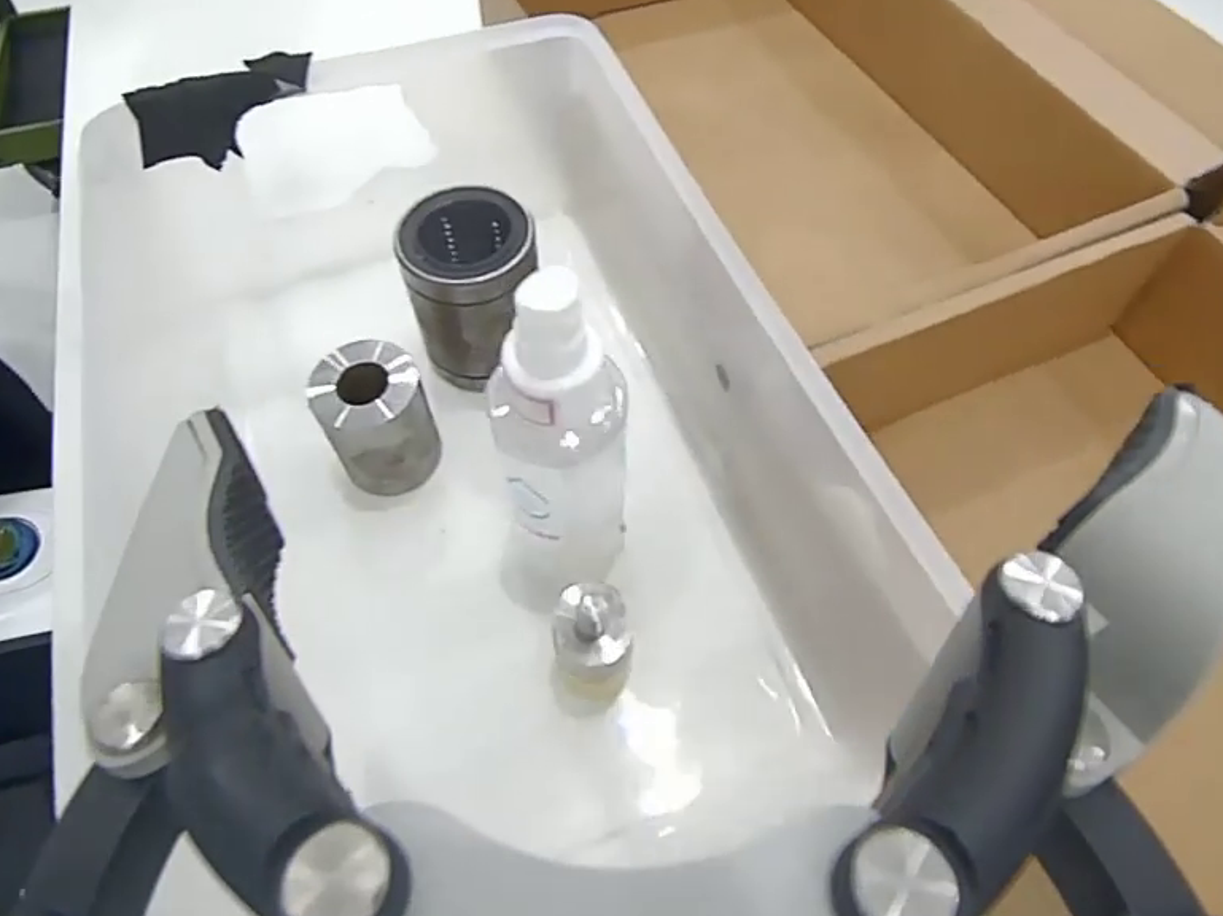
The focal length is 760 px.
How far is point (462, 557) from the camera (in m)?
0.283
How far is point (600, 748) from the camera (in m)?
0.247
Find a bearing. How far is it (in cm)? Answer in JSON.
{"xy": [473, 301], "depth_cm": 27.2}
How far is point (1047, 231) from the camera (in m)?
0.377
